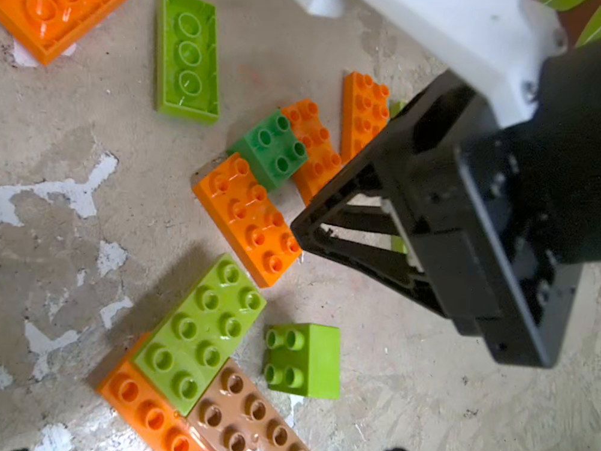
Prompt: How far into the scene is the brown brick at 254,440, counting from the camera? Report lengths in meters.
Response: About 0.177 meters.

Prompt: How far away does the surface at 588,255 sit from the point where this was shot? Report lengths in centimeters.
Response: About 12.7 centimeters.

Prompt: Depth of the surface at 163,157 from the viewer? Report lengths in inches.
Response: About 7.7 inches.

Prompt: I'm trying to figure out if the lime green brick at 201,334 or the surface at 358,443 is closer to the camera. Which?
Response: The lime green brick at 201,334.

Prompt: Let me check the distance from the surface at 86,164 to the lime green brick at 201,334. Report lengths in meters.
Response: About 0.090 meters.

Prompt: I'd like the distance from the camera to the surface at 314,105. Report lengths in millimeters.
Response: About 255 millimeters.

